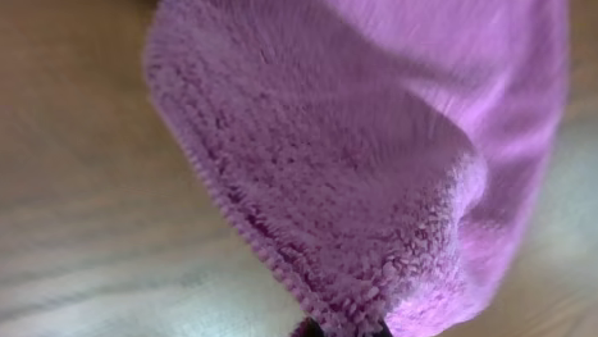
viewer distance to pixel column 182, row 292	8.8 inches
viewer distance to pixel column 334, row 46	9.1 inches
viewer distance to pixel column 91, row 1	7.6 inches
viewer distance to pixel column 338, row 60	9.1 inches
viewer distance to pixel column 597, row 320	14.5 inches
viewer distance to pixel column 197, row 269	8.9 inches
